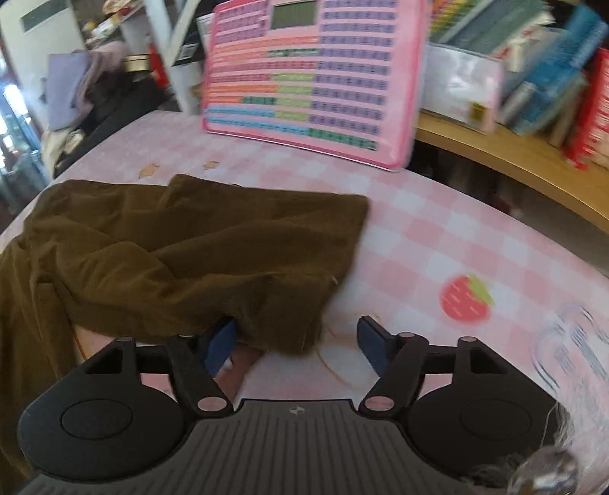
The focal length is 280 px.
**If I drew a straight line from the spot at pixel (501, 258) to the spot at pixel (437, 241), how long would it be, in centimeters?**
The distance of the spot at pixel (501, 258) from the spot at pixel (437, 241) is about 5.6 cm.

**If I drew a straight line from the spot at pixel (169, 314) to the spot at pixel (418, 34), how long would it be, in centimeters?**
The distance of the spot at pixel (169, 314) from the spot at pixel (418, 34) is about 30.2 cm.

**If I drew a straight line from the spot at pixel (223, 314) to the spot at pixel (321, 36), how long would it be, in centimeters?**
The distance of the spot at pixel (223, 314) from the spot at pixel (321, 36) is about 29.1 cm.

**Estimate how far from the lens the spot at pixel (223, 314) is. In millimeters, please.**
The camera is separated from the spot at pixel (223, 314) by 140 mm.

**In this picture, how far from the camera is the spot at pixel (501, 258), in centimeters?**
The distance between the lens and the spot at pixel (501, 258) is 17.7 cm.

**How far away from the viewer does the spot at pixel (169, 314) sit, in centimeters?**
The z-distance from the camera to the spot at pixel (169, 314) is 14.3 cm.

